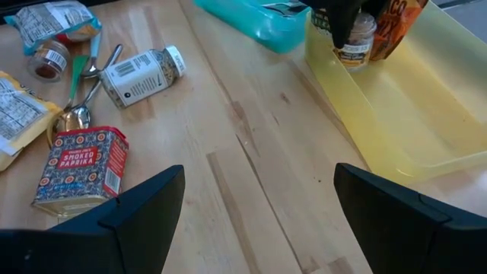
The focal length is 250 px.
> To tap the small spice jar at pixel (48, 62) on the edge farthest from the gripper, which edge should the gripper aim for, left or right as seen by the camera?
Left.
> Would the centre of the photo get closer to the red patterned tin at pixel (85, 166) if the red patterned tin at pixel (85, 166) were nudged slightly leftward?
No.
